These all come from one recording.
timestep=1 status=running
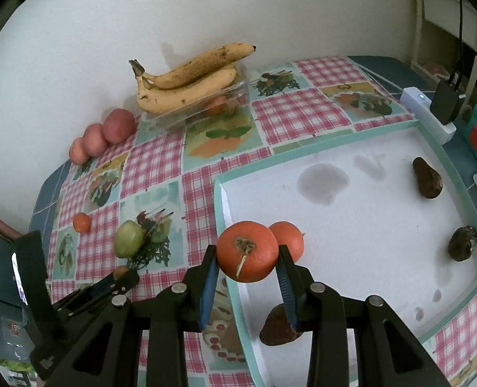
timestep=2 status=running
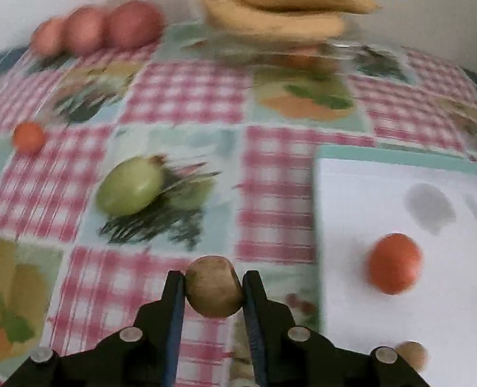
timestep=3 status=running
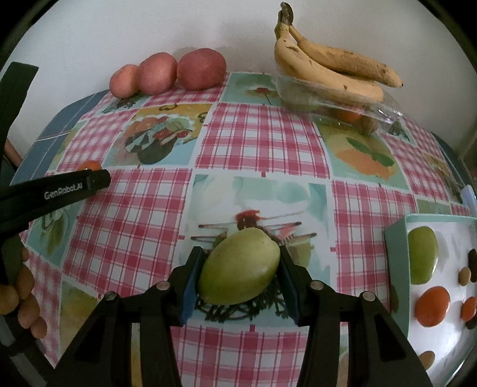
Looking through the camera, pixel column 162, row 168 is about 16.1 centimetres away.
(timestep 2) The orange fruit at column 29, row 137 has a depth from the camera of 23.1 centimetres.
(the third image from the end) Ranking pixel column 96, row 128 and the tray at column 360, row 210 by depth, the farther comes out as pixel column 96, row 128.
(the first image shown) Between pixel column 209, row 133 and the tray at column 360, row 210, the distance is 23.6 centimetres.
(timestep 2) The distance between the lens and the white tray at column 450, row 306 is 16.8 centimetres.
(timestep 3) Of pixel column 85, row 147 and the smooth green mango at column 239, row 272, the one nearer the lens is the smooth green mango at column 239, row 272.
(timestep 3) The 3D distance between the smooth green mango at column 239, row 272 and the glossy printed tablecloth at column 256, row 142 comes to 12.9 centimetres.
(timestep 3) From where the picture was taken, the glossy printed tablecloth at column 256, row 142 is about 17.2 centimetres away.
